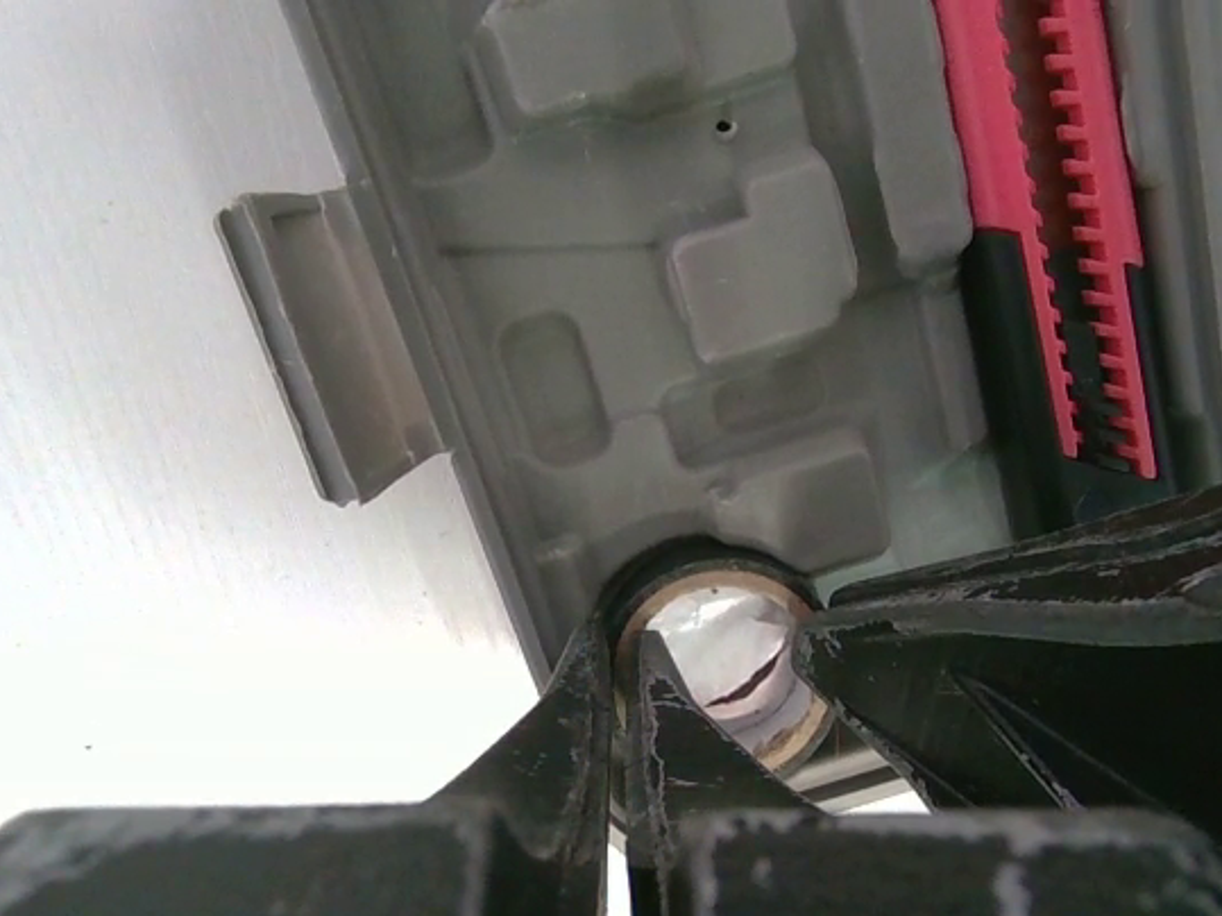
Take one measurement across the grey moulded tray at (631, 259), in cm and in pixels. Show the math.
Real span ≈ 10.2 cm
Edge pixels: (270, 356), (954, 273)
Span in the image = √((954 - 270)² + (356 - 273)²) = 689 px
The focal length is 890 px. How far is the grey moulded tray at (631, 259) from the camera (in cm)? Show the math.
Distance = focal length · real span / span in the image = 890 · 10.2 / 689 = 13.2 cm
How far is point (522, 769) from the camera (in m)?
0.088
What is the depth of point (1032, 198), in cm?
12.8
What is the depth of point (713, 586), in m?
0.142
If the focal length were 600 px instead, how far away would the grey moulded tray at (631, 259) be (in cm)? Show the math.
Distance = focal length · real span / span in the image = 600 · 10.2 / 689 = 8.9 cm
